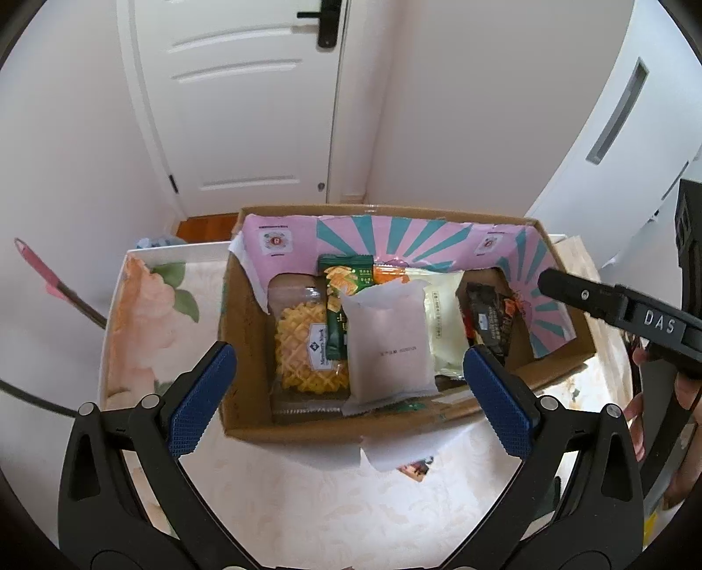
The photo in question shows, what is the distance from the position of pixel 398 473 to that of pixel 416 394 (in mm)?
87

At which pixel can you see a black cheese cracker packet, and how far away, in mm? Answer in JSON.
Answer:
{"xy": [489, 320], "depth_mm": 255}

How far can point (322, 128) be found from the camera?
974 mm

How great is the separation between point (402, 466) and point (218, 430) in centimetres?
17.3

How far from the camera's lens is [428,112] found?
1.991 feet

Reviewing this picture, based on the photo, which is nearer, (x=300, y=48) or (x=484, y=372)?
(x=484, y=372)

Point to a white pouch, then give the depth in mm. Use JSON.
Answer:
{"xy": [388, 341], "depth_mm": 194}

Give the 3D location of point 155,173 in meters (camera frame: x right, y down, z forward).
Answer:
(-0.873, -0.418, 0.925)

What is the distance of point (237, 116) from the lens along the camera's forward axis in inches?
33.42

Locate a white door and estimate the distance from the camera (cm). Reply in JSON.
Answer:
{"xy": [237, 97], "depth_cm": 77.7}

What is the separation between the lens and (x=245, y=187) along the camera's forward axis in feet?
3.805

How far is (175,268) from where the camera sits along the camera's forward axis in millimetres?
270

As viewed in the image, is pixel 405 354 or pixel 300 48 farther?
pixel 300 48

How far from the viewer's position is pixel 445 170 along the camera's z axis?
0.576 metres

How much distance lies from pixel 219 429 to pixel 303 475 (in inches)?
3.44

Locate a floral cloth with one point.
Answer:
[307, 504]

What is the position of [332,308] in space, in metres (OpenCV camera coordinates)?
(-0.016, 0.035, 0.230)

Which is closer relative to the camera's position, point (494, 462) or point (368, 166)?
point (494, 462)

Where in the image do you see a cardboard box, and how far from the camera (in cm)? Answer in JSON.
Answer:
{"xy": [245, 350], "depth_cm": 17.8}

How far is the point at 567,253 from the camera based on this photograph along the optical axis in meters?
0.339

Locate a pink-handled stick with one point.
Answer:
(40, 268)

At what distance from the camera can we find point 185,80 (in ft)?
2.143

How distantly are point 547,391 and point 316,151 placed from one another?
111.7 cm
